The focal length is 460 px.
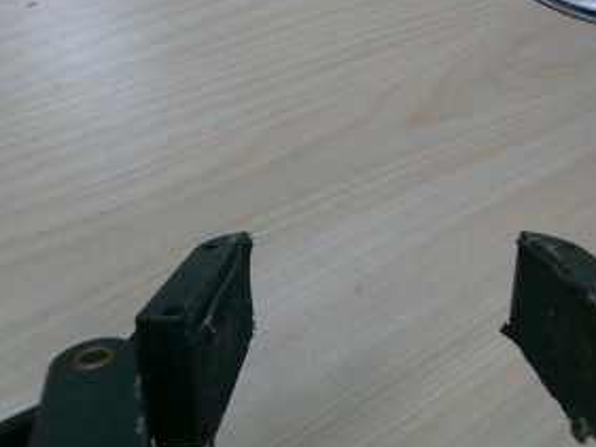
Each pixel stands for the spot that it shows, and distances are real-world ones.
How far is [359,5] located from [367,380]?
205 mm

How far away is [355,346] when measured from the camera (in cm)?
15.2

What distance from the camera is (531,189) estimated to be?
0.628ft

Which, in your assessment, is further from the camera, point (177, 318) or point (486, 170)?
point (486, 170)

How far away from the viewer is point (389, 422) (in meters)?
0.139

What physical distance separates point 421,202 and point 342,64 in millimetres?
87

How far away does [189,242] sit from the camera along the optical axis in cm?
17.0

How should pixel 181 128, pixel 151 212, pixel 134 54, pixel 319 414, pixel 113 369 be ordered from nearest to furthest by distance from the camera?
pixel 113 369
pixel 319 414
pixel 151 212
pixel 181 128
pixel 134 54

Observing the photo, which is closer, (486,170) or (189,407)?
(189,407)

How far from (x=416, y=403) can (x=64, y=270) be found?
0.408 feet

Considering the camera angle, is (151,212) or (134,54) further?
(134,54)

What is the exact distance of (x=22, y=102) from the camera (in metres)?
0.203

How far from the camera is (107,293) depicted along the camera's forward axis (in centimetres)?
15.9

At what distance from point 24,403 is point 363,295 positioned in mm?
107

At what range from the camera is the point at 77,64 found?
8.55 inches

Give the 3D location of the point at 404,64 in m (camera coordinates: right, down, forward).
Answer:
(0.054, -0.081, 0.231)

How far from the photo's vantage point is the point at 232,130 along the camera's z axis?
0.201 meters

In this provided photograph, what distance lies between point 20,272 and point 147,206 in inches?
1.79

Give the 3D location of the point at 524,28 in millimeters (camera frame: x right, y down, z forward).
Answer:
(132, -113, 255)

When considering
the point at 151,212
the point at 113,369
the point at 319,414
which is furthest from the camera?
the point at 151,212

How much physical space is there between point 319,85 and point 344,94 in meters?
0.013

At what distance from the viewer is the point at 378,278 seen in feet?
0.543

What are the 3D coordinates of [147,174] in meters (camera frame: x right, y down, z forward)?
(-0.058, -0.019, 0.186)
